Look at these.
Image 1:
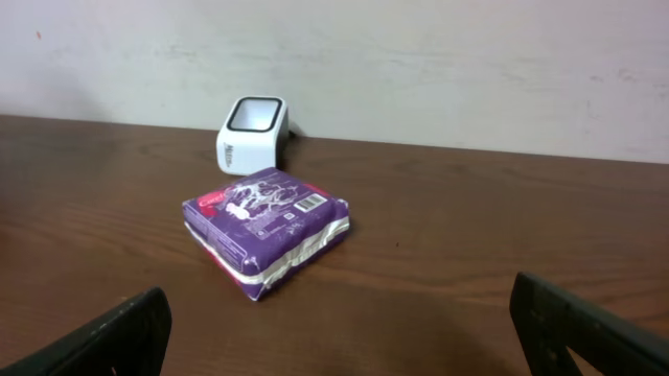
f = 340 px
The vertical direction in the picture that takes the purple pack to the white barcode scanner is up.
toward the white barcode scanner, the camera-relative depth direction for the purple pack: farther
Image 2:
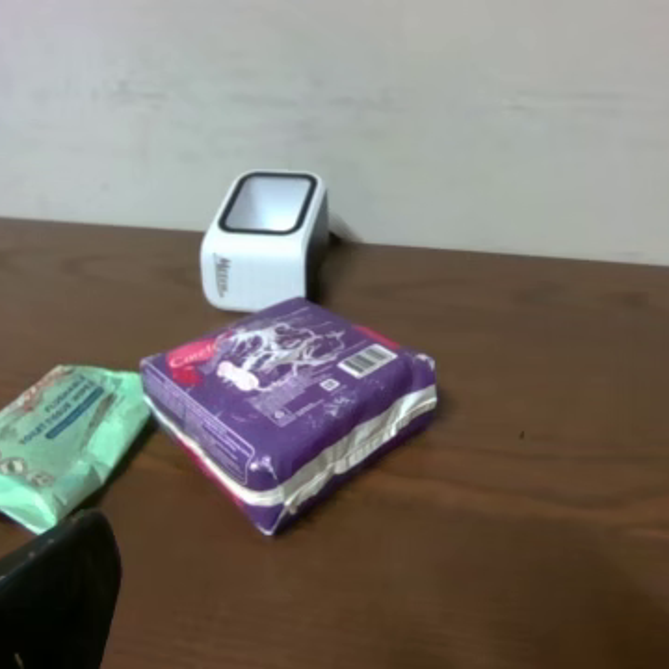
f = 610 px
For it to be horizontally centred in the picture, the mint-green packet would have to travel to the right.
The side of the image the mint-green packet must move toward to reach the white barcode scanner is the right.
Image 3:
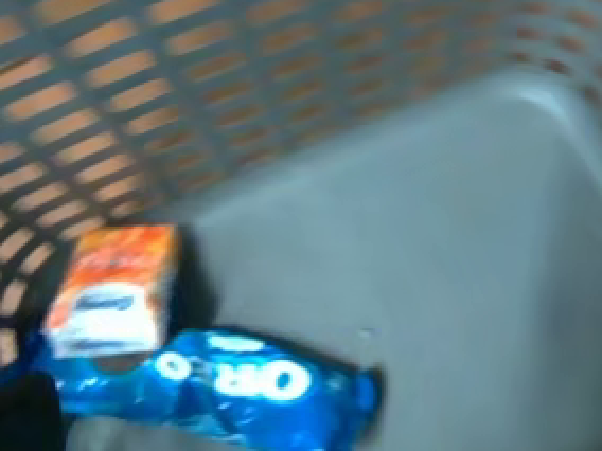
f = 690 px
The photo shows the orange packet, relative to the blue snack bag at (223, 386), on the left.
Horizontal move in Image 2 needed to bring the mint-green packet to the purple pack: right.
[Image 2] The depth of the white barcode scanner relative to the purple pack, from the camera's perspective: farther.
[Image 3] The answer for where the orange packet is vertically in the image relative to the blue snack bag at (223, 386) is up.
